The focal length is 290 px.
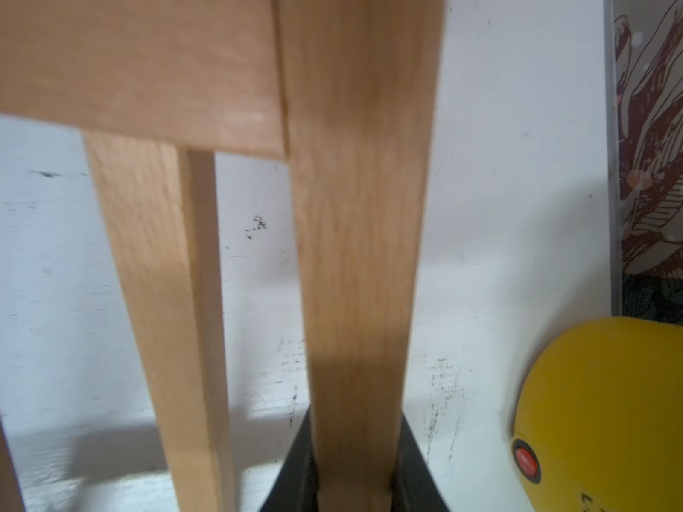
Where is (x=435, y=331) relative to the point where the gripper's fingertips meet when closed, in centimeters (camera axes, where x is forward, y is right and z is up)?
(9.9, 6.0, 0.2)

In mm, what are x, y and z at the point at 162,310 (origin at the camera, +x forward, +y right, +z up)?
(71, -43, -12)

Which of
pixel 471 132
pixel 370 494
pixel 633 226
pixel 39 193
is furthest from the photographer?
pixel 633 226

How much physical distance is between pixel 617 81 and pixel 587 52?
102mm

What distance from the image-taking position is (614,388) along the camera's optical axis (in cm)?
15.3

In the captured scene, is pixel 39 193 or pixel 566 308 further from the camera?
pixel 566 308

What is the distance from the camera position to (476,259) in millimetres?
199

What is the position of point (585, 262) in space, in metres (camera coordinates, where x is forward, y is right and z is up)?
(0.217, 0.193, -0.005)

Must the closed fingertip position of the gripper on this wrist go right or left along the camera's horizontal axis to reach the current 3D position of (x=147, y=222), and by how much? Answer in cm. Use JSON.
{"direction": "left", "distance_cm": 4.5}

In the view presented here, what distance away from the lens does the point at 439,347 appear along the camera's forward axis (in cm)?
19.5

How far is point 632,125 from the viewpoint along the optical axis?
0.260 meters

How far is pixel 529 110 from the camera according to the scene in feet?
0.672

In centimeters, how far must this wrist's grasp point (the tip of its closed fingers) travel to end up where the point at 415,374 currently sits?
11.0

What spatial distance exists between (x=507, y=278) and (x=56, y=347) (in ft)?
0.897

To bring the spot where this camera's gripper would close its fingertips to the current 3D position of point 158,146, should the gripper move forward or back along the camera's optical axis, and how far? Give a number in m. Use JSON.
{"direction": "back", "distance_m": 0.041}

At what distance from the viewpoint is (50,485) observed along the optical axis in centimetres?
15.6

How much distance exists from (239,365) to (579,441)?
19.7 centimetres

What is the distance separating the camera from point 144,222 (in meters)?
0.061

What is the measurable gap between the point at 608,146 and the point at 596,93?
4.0 cm

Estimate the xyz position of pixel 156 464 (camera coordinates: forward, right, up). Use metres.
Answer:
(0.165, -0.102, -0.107)

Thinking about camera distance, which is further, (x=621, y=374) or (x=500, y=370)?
(x=500, y=370)

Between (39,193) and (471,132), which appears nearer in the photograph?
(39,193)

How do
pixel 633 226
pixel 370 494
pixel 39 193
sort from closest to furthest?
1. pixel 370 494
2. pixel 39 193
3. pixel 633 226

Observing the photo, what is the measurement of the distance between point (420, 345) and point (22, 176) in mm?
236

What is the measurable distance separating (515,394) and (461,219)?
0.128 m

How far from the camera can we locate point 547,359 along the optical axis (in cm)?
19.8

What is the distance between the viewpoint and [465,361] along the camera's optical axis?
20.0 cm
